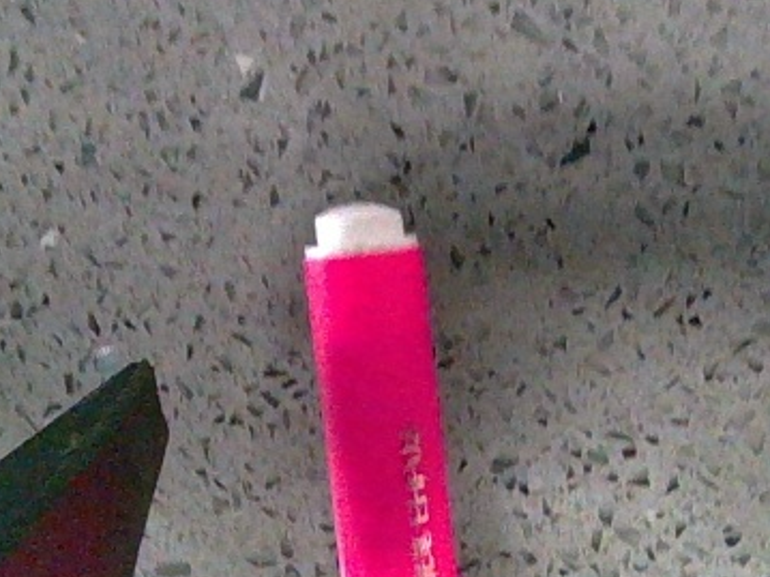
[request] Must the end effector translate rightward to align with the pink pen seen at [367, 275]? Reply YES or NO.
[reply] NO.
